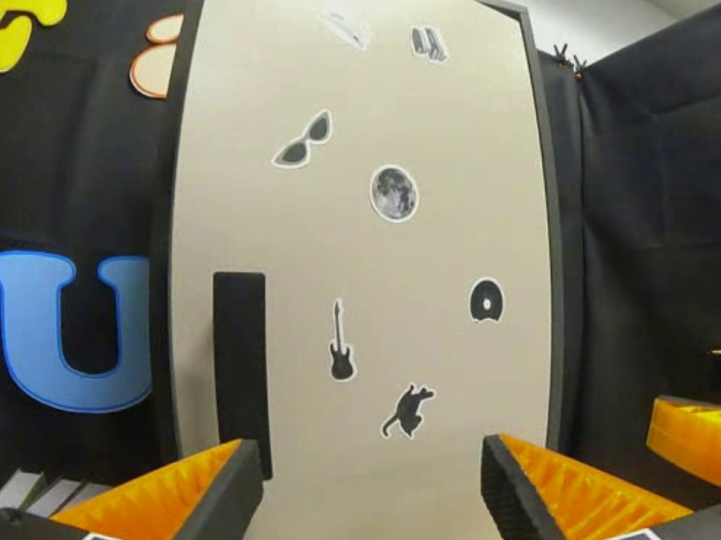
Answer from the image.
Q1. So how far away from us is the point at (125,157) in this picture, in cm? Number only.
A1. 73.9

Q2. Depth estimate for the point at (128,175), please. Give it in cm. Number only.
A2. 74.1

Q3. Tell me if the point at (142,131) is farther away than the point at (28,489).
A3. Yes

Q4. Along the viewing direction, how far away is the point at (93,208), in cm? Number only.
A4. 71.2

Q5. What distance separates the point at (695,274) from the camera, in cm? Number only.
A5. 88.7

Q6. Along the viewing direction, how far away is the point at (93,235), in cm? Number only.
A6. 71.0

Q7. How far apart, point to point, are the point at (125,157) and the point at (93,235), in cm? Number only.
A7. 16.8

